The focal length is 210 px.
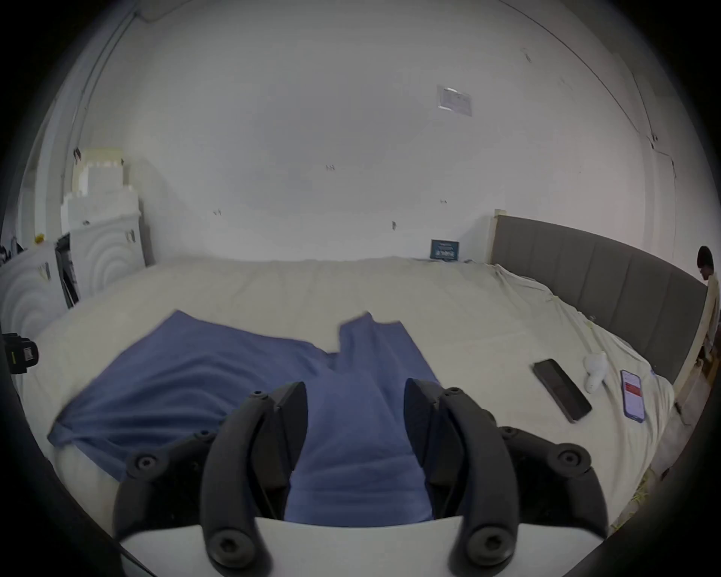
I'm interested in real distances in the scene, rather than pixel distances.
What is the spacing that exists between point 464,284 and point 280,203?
94.6 centimetres

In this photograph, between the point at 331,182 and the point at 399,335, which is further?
the point at 331,182

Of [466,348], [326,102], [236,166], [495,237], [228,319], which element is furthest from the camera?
[495,237]

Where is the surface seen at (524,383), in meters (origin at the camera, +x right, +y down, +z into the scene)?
(0.303, 0.175, 0.295)

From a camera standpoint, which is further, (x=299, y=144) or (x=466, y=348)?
(x=299, y=144)

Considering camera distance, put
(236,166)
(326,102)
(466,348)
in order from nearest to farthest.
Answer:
1. (466,348)
2. (326,102)
3. (236,166)

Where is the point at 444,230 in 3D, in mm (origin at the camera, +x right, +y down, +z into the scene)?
(474, -331, 1122)

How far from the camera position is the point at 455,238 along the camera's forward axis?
3.746 feet

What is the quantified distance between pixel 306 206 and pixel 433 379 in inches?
38.92

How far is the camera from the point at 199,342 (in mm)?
351

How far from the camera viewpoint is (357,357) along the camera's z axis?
1.165ft

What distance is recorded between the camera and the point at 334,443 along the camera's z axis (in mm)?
214

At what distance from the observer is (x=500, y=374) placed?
324mm

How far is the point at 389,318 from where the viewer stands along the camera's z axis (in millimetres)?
511

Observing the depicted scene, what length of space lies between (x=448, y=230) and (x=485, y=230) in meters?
0.27

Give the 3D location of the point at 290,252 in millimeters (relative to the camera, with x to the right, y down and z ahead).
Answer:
(-375, -195, 1098)

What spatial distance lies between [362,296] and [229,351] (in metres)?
0.39

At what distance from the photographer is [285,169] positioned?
37.07 inches

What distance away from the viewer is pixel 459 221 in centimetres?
110.7

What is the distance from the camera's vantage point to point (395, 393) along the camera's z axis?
0.934ft

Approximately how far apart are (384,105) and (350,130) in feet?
0.79

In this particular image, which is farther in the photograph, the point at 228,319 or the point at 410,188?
the point at 410,188

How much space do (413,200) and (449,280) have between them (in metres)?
0.52
